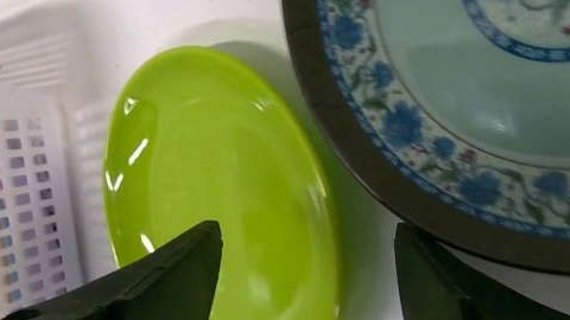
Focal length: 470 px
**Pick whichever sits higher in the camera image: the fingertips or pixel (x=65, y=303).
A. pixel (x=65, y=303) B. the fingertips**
B

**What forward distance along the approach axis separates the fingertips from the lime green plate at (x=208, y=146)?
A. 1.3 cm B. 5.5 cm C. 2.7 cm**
B

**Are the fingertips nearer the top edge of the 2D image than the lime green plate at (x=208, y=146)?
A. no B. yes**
A

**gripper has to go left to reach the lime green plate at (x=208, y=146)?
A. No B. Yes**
B

